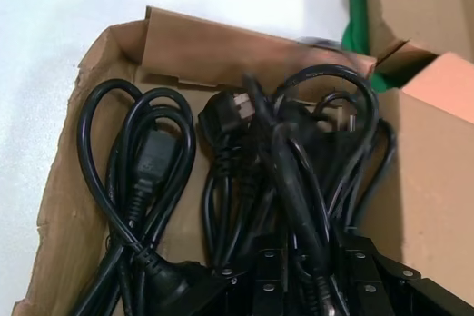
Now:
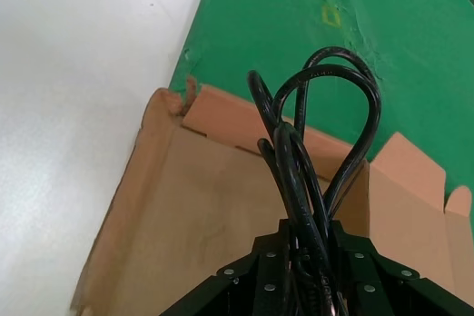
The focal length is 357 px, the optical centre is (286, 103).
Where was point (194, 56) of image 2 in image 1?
out of view
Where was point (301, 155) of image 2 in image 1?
on the gripper
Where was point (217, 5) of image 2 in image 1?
out of view
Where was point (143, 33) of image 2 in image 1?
out of view
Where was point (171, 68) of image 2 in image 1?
out of view
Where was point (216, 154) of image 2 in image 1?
out of view
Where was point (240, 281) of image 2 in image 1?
on the gripper
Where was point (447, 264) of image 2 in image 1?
out of view
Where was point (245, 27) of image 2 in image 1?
out of view
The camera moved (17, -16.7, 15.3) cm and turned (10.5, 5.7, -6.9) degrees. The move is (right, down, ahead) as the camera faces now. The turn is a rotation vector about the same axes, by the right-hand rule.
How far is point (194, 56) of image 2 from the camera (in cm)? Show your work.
Same point in image 1: out of view, so can't triangulate
Depth: about 36.2 cm
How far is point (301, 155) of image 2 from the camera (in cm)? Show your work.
Same point in image 1: it moves with the camera, so can't triangulate
Depth: about 15.6 cm
